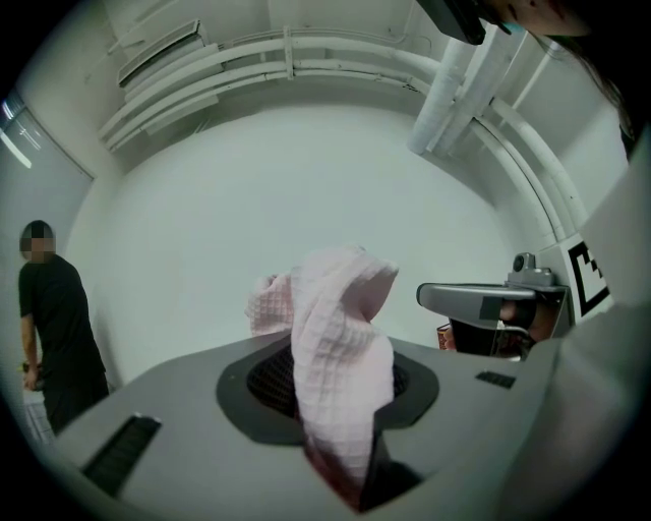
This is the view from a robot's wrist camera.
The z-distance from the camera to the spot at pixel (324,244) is 22.0 in.
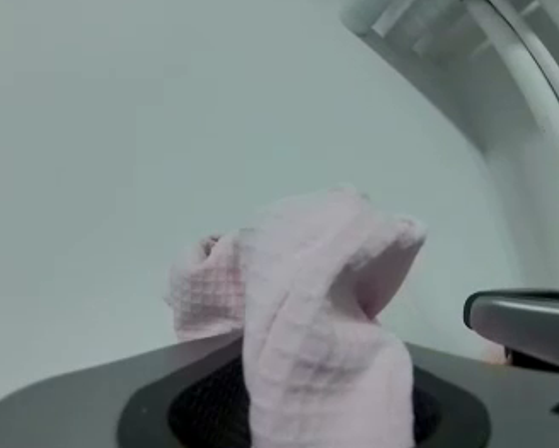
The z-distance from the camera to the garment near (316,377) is 2.6 in.
